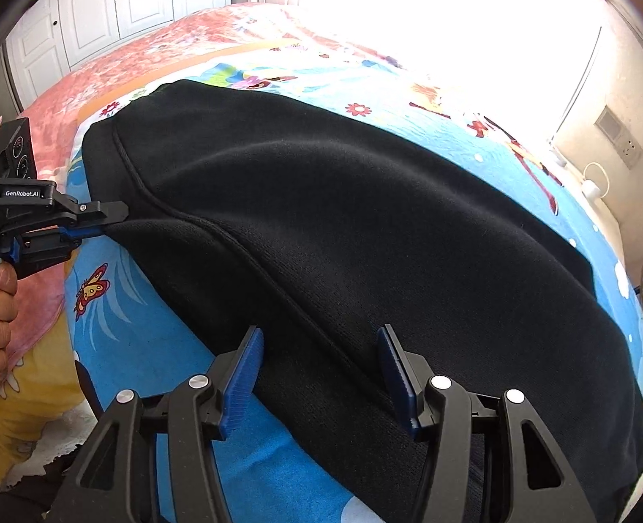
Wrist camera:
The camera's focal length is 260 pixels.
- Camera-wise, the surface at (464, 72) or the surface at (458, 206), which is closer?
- the surface at (458, 206)
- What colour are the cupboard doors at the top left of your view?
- The cupboard doors are white.
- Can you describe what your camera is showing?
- A black piece of clothing is spread across a bed with a bright patterned cover, with black and blue gripper jaws in the foreground and another gripper at the left edge.
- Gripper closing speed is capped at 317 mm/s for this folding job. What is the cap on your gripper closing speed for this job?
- 317 mm/s
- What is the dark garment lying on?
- A patterned bedspread
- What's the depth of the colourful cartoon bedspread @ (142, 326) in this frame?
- about 13.3 cm
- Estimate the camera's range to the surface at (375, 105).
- about 29.3 cm
